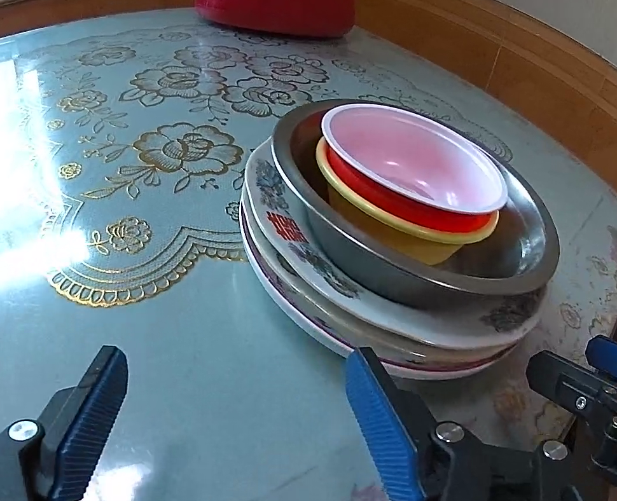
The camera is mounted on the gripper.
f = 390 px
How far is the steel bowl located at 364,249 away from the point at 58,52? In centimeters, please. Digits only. 60.0
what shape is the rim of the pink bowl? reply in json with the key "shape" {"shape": "round"}
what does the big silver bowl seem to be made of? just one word metal
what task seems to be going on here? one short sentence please it looks like a gripper is being used to stack or unstack bowls and plates on a table.
